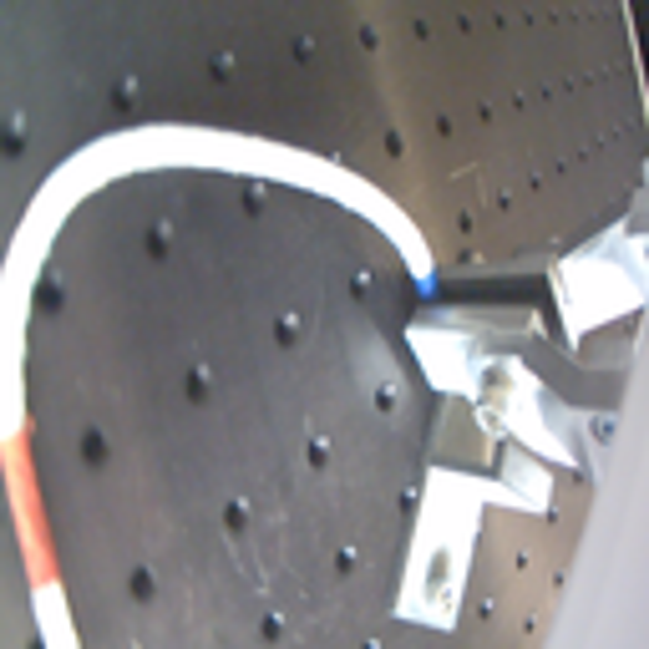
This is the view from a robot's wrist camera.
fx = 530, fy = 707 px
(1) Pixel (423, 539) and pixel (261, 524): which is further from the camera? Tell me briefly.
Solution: Pixel (423, 539) lies farther out.
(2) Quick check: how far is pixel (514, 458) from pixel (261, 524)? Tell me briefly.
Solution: Around 0.070 metres, point to point.
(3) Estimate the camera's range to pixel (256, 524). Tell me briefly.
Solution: Its depth is about 0.121 metres.
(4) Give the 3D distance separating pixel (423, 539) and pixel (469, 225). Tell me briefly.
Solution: I get 0.078 metres.
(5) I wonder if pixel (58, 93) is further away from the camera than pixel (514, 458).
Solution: No
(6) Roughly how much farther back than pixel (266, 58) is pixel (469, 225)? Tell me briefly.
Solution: 0.046 metres, approximately.
